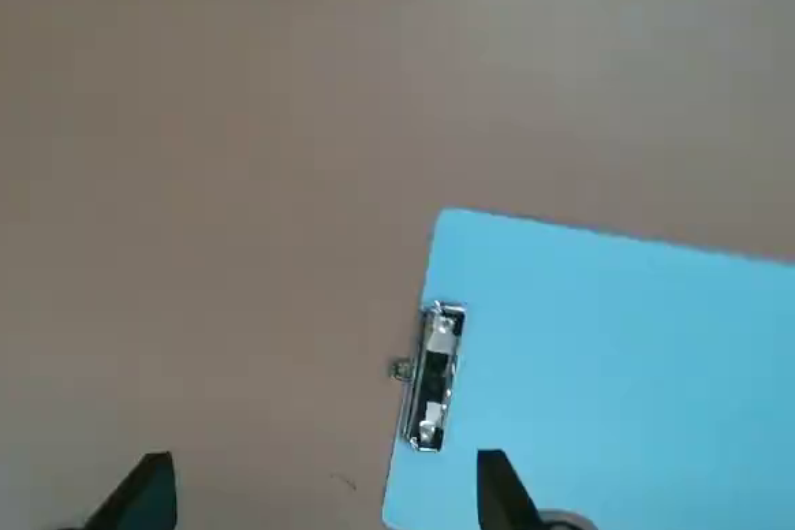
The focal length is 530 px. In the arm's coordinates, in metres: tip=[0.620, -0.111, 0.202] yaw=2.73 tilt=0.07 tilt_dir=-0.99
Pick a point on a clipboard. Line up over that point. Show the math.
Clipboard: pixel (626, 364)
Where the gripper would land: (366, 329)
Gap right in the picture ≈ 0.170 m
Gap up in the picture ≈ -0.022 m
Picture right, in the arm's axes = (cos(yaw), sin(yaw)) = (cos(2.73), sin(2.73)) = (-0.916, 0.400)
Picture up, in the arm's axes = (-sin(yaw), cos(yaw)) = (-0.400, -0.916)
Move = gap right × picture right + gap up × picture up = 0.170 × (-0.916, 0.400) + (-0.022) × (-0.400, -0.916) = (-0.147, 0.088) m
New position = tip + move = (0.620, -0.111) + (-0.147, 0.088) = (0.473, -0.023) m
Distance to move = √((-0.147)² + 0.088²) = 0.171 m
Already lined up (within 0.02 m)? 0.171 ≥ 0.02, so no
